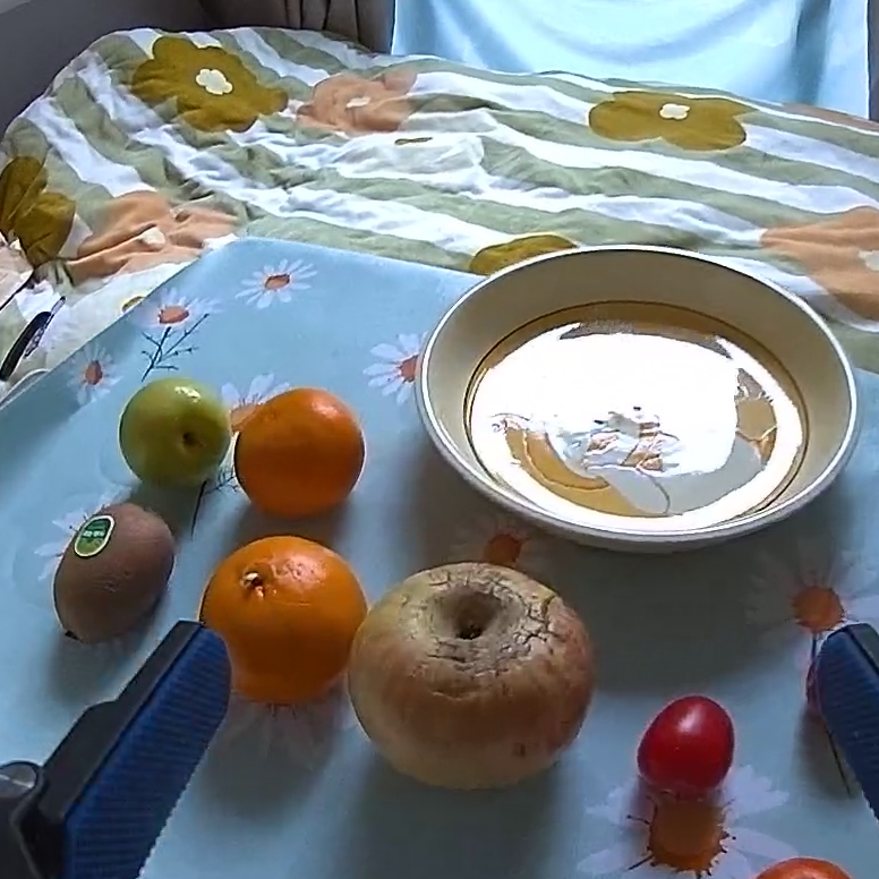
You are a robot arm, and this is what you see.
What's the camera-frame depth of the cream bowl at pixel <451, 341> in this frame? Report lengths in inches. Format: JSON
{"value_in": 13.0}

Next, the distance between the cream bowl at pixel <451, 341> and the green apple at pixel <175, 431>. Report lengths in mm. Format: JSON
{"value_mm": 136}

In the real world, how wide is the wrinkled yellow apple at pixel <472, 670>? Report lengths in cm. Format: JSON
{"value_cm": 6.9}

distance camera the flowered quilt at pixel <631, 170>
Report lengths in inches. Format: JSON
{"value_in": 35.8}

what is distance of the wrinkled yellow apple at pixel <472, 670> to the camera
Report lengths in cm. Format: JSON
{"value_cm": 17.5}

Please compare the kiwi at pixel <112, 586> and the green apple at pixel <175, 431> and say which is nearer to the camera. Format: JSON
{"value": "kiwi"}

